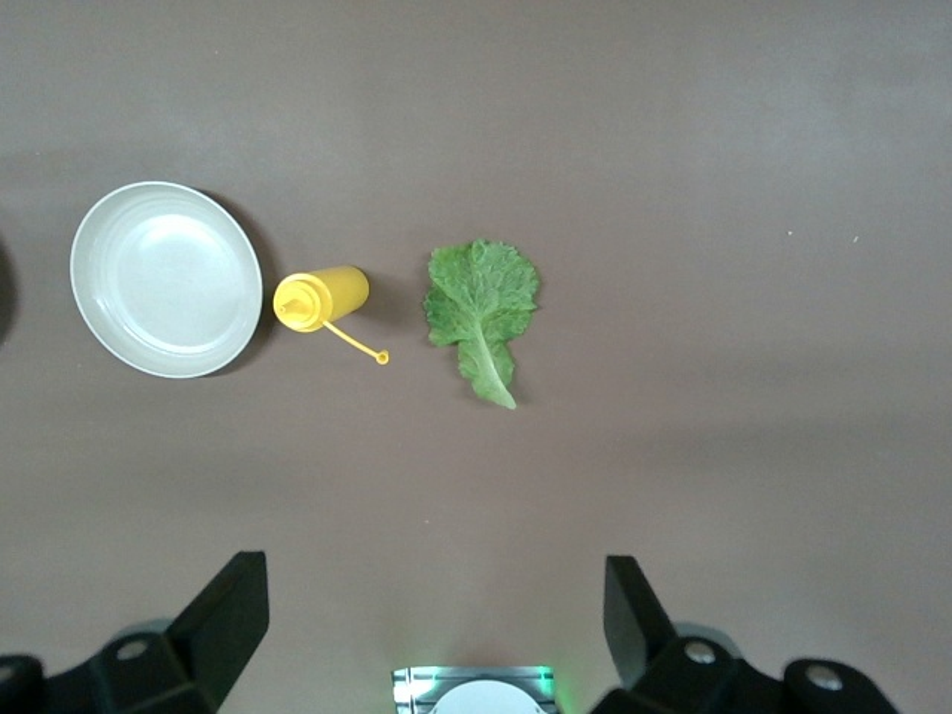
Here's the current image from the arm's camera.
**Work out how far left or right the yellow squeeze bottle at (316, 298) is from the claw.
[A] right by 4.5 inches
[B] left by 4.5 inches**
B

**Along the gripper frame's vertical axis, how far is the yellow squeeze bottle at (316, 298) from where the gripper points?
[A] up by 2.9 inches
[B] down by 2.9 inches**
A

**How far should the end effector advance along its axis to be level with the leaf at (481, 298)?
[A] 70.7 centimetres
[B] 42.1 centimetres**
B

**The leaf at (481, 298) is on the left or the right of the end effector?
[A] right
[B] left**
A

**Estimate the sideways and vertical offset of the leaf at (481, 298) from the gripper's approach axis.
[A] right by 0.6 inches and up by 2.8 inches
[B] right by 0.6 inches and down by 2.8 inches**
A

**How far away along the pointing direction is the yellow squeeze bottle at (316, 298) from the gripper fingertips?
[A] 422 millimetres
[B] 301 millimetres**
B

